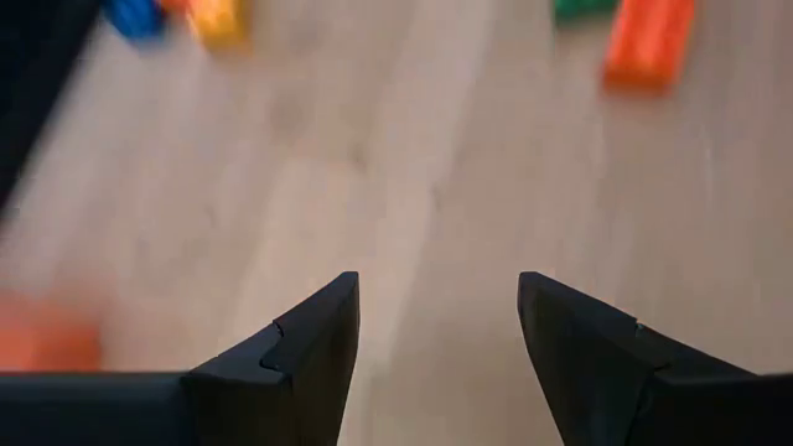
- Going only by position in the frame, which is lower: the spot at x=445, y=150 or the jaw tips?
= the jaw tips
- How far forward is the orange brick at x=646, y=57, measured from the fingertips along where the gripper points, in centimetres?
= 10.8
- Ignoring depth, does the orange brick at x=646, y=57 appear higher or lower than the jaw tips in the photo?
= higher
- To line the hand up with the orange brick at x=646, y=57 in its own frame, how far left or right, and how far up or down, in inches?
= 4.2 to the right, 2.6 up
